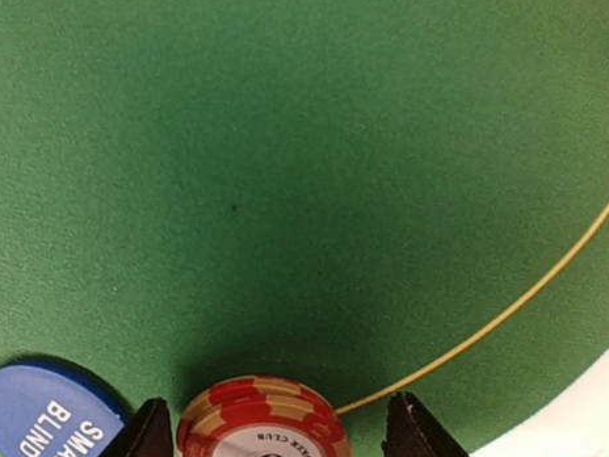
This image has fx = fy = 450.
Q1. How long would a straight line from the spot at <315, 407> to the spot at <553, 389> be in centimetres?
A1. 6.7

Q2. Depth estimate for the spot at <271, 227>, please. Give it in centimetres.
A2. 9.1

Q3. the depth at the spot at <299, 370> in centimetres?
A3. 10.0

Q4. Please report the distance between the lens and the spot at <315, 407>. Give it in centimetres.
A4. 9.5

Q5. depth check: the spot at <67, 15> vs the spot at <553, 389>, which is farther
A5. spot at <553, 389>

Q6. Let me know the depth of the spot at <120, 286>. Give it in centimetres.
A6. 9.3

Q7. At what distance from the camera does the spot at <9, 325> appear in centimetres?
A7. 9.5

